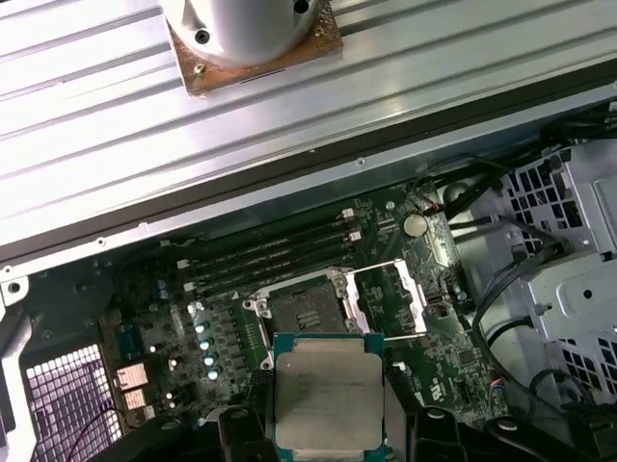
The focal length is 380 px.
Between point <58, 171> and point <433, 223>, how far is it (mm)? 359 millimeters
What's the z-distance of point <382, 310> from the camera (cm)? 33.4 centimeters
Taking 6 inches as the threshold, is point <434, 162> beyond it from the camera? yes
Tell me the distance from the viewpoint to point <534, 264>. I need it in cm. 26.4 centimeters
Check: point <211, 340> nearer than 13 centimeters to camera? no
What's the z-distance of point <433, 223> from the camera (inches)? 13.3 inches
